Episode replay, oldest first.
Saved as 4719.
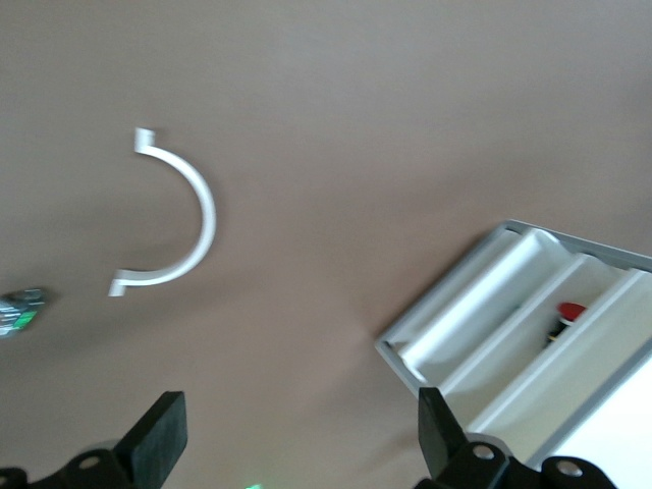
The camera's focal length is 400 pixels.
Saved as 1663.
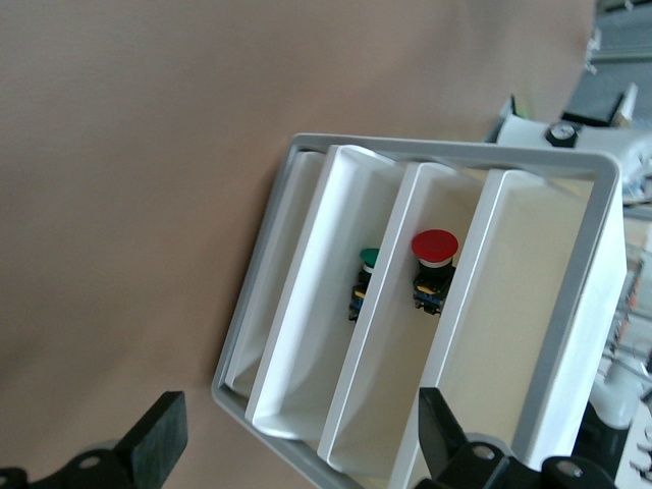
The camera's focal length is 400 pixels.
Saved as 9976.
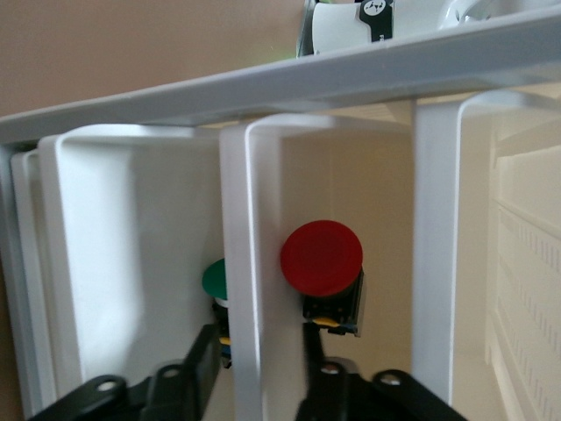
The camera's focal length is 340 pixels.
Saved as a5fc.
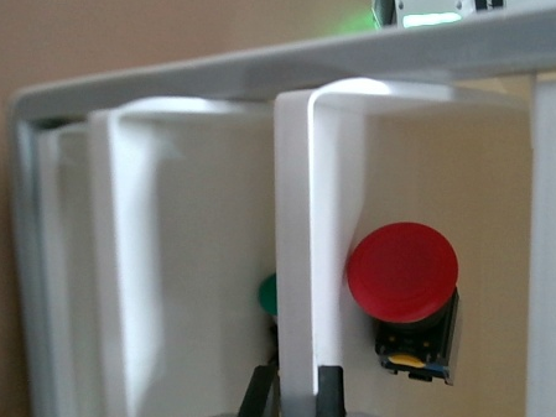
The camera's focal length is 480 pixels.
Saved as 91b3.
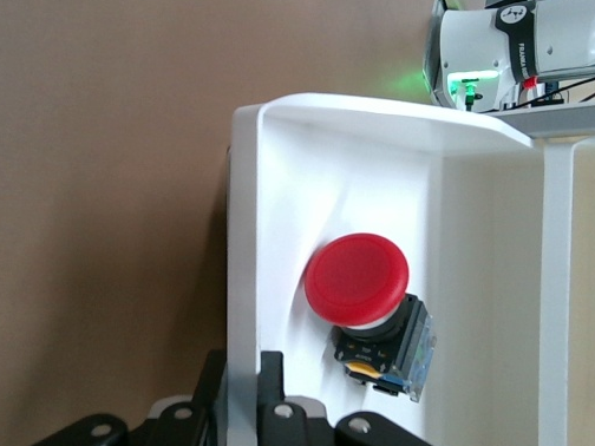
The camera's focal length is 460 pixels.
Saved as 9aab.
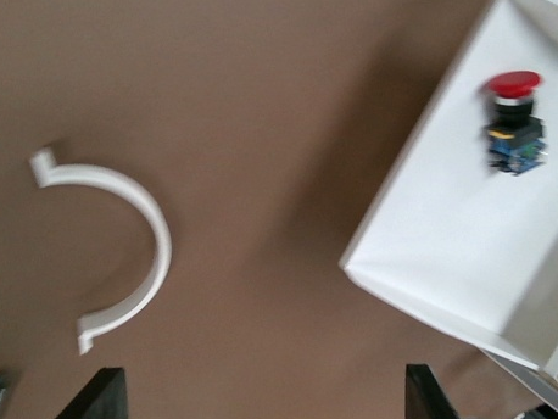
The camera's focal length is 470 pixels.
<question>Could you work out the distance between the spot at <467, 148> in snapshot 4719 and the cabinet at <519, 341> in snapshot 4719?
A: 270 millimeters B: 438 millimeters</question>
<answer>A</answer>
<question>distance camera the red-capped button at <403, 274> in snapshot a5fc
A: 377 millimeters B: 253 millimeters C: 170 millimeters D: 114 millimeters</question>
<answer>C</answer>
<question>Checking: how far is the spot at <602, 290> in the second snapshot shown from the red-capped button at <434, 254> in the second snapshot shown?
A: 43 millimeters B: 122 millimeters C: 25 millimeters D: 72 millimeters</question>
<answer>B</answer>
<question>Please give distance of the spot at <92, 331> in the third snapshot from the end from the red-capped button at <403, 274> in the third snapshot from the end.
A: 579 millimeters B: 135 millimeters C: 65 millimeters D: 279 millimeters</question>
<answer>B</answer>
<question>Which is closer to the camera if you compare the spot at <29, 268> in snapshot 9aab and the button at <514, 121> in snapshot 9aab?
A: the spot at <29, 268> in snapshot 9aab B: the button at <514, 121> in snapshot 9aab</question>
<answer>B</answer>
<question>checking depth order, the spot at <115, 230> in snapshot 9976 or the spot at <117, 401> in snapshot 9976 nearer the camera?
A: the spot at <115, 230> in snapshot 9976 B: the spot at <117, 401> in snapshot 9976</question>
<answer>B</answer>
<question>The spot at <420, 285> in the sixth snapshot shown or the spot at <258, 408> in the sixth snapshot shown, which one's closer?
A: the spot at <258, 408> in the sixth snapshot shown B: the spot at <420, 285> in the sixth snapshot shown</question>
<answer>B</answer>
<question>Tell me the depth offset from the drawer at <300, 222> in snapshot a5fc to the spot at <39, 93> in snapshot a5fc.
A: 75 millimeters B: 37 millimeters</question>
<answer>A</answer>
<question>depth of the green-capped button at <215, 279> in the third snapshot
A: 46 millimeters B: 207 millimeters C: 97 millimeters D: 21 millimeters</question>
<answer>B</answer>
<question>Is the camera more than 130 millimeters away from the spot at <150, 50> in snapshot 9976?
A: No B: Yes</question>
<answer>B</answer>
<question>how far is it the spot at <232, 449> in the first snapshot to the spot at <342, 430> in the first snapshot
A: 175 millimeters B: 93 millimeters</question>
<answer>A</answer>
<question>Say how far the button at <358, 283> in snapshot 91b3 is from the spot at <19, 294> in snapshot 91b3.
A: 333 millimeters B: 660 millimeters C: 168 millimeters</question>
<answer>C</answer>
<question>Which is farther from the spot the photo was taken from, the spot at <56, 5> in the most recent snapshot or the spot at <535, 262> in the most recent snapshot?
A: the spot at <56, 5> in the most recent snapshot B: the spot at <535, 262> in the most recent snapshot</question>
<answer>B</answer>
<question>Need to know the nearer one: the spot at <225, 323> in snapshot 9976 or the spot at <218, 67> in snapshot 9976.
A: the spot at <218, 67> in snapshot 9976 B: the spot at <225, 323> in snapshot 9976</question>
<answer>B</answer>
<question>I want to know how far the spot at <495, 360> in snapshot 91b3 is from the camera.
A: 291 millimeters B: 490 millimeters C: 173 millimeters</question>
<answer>A</answer>
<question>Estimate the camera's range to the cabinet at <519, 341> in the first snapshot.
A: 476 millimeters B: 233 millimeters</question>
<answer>A</answer>
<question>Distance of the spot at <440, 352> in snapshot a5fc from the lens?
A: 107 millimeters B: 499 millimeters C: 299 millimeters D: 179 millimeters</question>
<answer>D</answer>
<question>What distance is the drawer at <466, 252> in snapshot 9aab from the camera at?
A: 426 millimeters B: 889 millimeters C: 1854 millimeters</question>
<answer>A</answer>
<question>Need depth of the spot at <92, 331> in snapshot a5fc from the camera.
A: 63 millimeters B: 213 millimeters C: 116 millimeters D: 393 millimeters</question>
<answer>B</answer>
